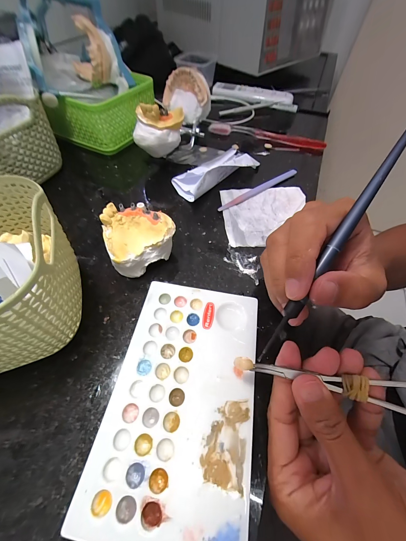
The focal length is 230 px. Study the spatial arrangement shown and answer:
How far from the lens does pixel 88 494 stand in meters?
0.125

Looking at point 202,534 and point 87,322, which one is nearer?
point 202,534

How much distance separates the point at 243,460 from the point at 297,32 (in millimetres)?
849

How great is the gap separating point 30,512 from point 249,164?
1.156 ft

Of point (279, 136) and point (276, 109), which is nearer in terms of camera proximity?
point (279, 136)

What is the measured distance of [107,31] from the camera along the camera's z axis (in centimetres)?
31.4

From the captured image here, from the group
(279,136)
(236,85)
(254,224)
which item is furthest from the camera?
(236,85)

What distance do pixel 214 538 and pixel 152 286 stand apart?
15.5cm

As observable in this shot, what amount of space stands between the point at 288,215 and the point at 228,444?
23.3 centimetres

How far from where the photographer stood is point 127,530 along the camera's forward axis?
4.66 inches

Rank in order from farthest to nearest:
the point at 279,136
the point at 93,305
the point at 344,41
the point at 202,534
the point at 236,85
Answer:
1. the point at 344,41
2. the point at 236,85
3. the point at 279,136
4. the point at 93,305
5. the point at 202,534

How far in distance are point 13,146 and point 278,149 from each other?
1.138 feet

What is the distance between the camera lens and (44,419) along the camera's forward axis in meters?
0.152

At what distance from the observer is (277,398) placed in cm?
14.0

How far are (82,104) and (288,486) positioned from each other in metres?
0.416

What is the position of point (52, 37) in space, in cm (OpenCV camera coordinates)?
(-30.4, -47.3, 45.8)

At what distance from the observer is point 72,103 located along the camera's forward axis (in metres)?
0.291

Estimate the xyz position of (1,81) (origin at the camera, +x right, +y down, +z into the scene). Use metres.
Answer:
(-0.230, -0.216, 0.260)

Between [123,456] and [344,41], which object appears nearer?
[123,456]

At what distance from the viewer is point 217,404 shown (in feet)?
0.493

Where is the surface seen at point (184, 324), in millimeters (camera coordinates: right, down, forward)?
(-14, 43, 181)

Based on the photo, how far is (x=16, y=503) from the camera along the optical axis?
5.10 inches

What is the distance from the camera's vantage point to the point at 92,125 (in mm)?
303
